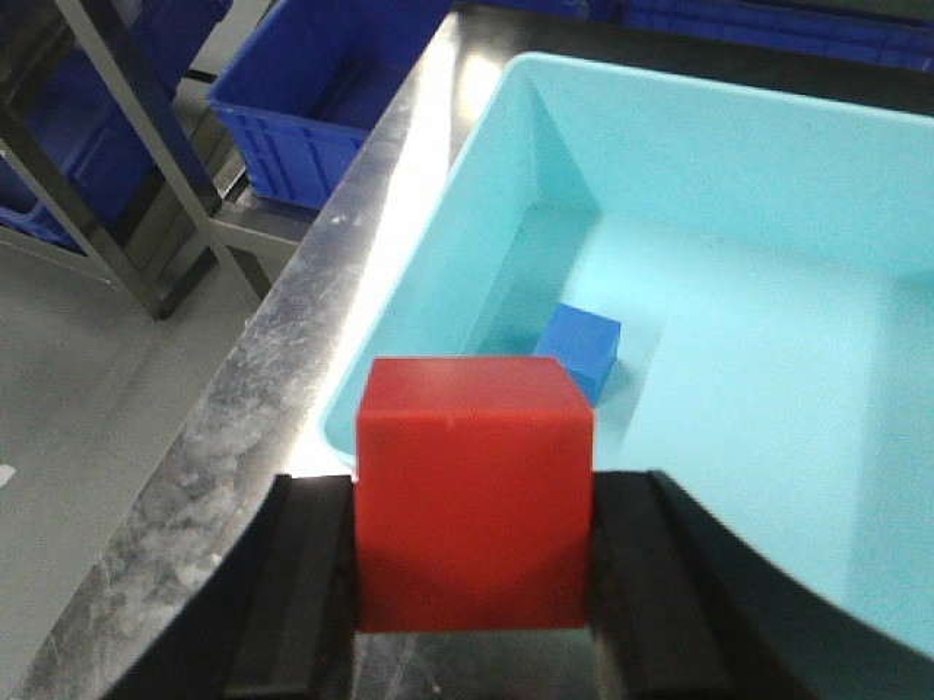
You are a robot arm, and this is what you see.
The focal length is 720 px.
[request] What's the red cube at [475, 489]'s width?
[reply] about 1.3 inches
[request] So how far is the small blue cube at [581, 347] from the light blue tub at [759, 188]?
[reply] about 5.2 inches
